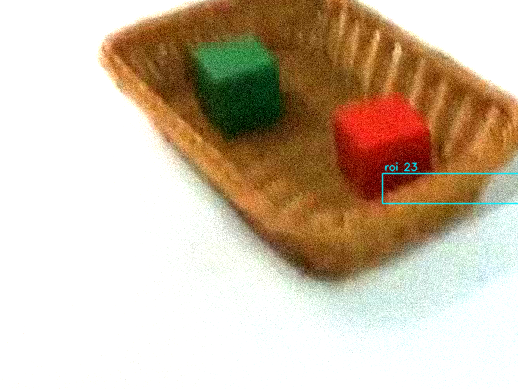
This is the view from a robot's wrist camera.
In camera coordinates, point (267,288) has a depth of 0.59 m.
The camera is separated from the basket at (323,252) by 0.56 m.
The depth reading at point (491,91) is 0.62 m.
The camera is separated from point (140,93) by 0.66 m.
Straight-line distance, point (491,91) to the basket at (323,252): 0.17 m.
